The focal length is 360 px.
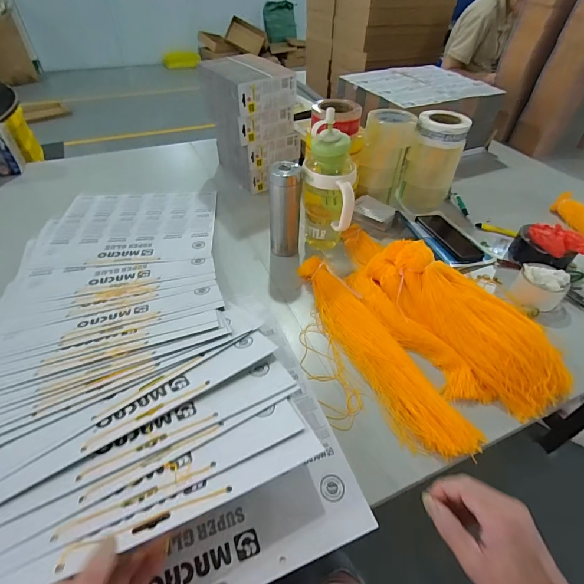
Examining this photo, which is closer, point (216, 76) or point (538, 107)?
point (216, 76)

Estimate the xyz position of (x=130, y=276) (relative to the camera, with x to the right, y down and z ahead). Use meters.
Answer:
(-0.316, -0.030, 0.695)

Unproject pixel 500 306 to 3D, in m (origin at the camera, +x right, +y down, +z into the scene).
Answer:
(0.338, 0.023, 0.578)

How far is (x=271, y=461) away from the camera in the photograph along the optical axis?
1.272 ft

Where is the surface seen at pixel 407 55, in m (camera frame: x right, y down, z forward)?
(0.547, -1.122, 1.688)

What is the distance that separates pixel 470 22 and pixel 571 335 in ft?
4.752

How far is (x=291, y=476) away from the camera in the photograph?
1.366 ft

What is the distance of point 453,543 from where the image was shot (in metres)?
0.319

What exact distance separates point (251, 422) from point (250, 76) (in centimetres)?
69.4

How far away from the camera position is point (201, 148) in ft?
3.678

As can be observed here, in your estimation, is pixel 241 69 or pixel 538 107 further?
pixel 538 107

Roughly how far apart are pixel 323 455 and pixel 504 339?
0.330 metres

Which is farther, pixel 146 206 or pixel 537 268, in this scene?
pixel 146 206

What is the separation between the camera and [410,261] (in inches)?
25.18

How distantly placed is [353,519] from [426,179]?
77.9 centimetres

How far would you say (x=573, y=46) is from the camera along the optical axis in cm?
97.9

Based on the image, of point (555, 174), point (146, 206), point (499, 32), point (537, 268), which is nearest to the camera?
point (537, 268)

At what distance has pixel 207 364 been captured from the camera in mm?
496

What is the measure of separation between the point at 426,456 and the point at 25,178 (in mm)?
1152

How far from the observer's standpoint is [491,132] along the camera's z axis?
1129 millimetres

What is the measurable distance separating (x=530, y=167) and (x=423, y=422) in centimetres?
97.8

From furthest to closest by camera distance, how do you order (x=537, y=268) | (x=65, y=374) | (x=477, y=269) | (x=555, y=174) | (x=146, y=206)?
(x=555, y=174) → (x=146, y=206) → (x=477, y=269) → (x=537, y=268) → (x=65, y=374)

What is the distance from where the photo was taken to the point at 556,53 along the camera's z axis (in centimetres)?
101.8
